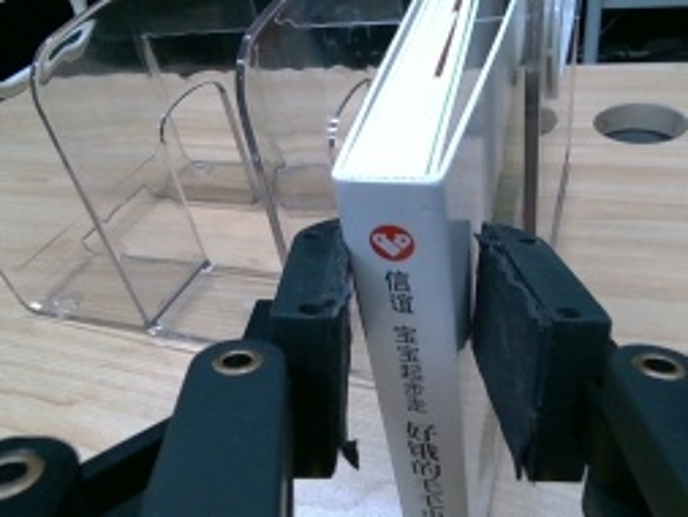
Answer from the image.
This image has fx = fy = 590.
distant one of the book at (422, 183), point (643, 28):
Point (643, 28).
the rack at (118, 172) distance from viewpoint:
23.1 cm.
distance between the book at (422, 183) and point (515, 512):
13.5 cm.
point (656, 308) camera range:
22.4 cm.
